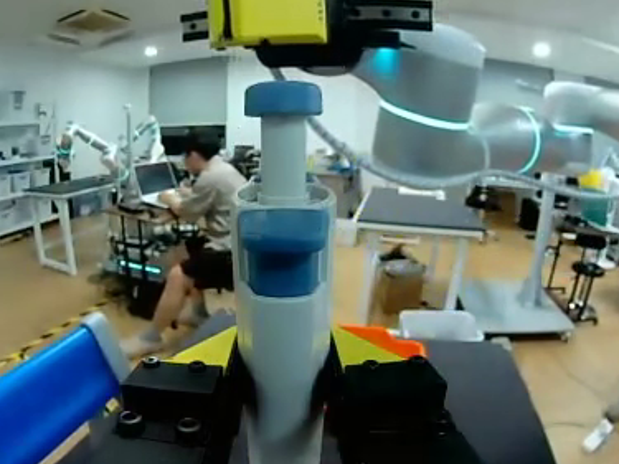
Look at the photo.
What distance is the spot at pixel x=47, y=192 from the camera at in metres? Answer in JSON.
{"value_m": 2.41}
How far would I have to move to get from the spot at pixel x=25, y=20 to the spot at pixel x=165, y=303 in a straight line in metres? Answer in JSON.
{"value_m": 3.59}
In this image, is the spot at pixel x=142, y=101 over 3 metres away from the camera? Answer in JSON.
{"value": true}
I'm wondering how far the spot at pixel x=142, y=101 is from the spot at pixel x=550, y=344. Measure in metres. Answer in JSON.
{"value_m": 6.68}
